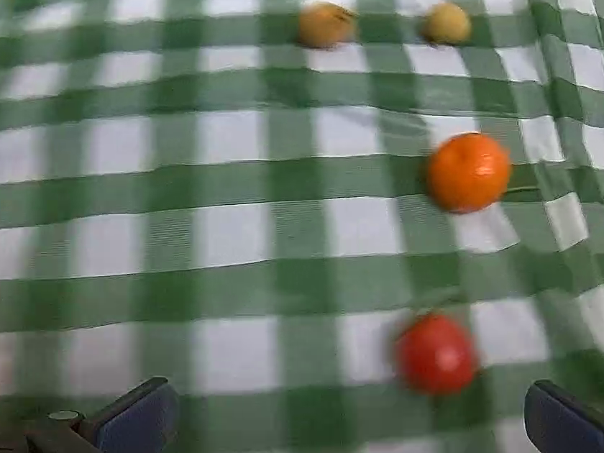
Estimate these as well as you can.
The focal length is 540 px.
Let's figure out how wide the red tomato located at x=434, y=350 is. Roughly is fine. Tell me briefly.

Approximately 3 centimeters.

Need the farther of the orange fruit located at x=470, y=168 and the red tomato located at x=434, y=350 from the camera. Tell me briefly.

The farther one is the orange fruit.

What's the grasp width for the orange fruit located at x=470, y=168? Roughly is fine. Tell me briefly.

Roughly 4 centimeters.

